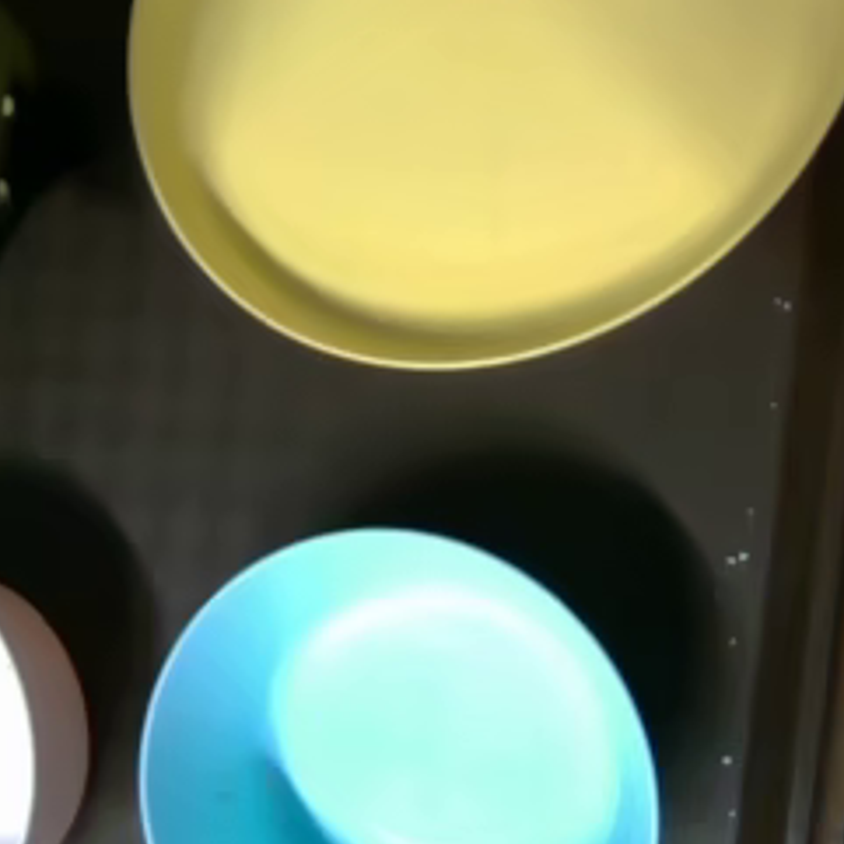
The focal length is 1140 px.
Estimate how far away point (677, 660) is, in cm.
27.1
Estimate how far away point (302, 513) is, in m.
0.311
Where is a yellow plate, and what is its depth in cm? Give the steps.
Position in the image: (481, 120)
Edges: (141, 147), (814, 147)
Size in pixels = 814 − 141 = 673 px
Actual size ≈ 16.9 cm
Distance = focal length × actual size ÷ size in pixels = 1140 × 16.9 ÷ 673 = 28.6 cm
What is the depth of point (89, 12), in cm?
34.2
